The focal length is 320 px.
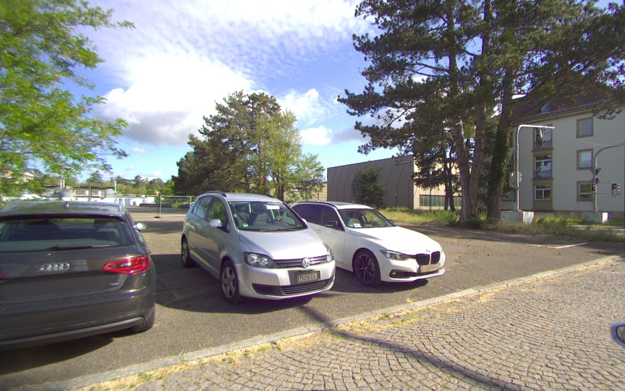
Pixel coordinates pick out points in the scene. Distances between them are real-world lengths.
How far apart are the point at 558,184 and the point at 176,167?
7159cm

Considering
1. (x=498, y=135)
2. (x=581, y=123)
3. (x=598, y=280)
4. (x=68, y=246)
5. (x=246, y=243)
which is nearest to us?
(x=68, y=246)

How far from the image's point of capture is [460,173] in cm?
1863

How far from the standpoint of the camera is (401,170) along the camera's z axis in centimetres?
5950

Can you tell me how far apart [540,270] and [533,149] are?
4067 centimetres

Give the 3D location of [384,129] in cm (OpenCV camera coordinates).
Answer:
(353, -332, 1632)

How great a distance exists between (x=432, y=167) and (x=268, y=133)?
2505 centimetres

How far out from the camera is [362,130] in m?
16.1

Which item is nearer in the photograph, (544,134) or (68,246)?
(68,246)

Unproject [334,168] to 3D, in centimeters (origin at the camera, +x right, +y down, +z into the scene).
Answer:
(476, -667, 7695)

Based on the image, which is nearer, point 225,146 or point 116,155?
point 116,155

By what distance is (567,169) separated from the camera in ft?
123

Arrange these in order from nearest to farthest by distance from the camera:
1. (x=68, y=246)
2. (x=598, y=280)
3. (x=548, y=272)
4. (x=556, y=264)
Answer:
1. (x=68, y=246)
2. (x=598, y=280)
3. (x=548, y=272)
4. (x=556, y=264)

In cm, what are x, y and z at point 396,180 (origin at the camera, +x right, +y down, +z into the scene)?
(1545, -315, 6026)

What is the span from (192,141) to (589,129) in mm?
49398

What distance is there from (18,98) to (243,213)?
6565 millimetres

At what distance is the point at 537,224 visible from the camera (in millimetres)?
16671

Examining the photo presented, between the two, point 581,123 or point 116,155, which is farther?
point 581,123

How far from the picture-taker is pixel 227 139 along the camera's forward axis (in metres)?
52.2

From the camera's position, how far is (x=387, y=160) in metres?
62.2

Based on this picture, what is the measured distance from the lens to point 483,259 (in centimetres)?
843

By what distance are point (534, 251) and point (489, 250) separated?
1.38 meters

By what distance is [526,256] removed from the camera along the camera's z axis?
30.1ft
